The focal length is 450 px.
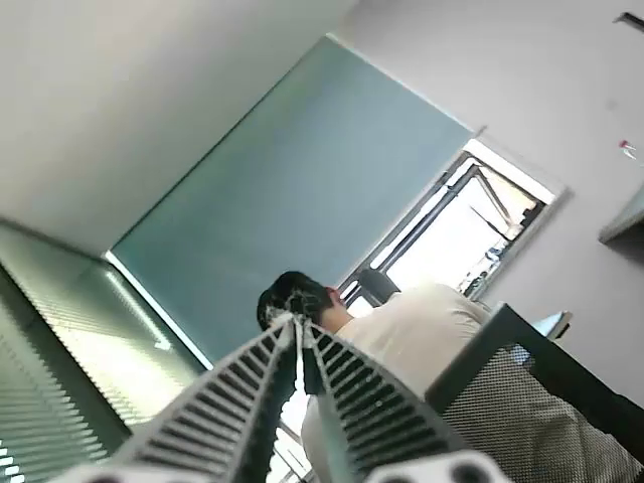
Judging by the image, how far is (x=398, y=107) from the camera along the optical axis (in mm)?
2230

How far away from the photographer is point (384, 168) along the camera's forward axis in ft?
7.02

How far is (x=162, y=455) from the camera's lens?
82mm

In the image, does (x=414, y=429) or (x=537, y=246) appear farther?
(x=537, y=246)

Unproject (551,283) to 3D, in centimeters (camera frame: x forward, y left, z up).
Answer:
(194.9, -97.3, -17.2)

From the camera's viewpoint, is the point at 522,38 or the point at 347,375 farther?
the point at 522,38

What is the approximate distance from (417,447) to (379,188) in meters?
2.06

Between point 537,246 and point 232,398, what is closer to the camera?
point 232,398

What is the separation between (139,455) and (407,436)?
0.05 meters

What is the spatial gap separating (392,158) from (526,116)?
2.191 ft

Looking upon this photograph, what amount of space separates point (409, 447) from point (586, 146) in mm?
2364

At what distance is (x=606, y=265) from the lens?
1.93 metres

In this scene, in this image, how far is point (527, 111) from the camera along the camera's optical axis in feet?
7.13

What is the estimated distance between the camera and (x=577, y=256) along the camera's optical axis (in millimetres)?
1960

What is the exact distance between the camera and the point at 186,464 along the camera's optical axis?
82 mm

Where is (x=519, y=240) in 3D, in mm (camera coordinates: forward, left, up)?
(2010, -863, 9)

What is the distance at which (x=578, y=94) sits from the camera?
215.8cm

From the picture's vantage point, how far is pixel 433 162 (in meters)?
2.12

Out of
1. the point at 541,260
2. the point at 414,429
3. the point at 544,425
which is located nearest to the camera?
the point at 414,429

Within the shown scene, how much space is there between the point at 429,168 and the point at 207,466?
2128mm

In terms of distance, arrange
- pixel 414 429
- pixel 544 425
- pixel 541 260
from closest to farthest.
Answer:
pixel 414 429 → pixel 544 425 → pixel 541 260

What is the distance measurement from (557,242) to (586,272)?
0.17 metres

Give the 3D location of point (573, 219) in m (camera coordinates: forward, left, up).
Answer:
(2.003, -1.093, 0.101)
